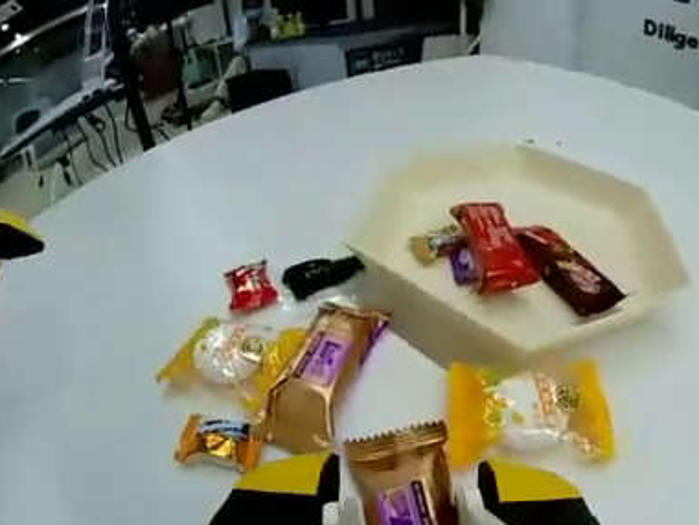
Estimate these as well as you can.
Tell me by how much pixel 309,46 is farther from the camera than pixel 376,419. 1.920 m
Next, the distance between pixel 304,81 and pixel 309,46. 0.247 m
Depth-wise, how much farther is pixel 159,118 than pixel 227,266? 3.709 m
How do pixel 216,373 and pixel 304,81 compare, which is closer to the camera? pixel 216,373
What's the z-distance of pixel 422,96 from the camera? 0.582 m
Straight-line distance, pixel 227,266 to pixel 376,419? 0.162 m
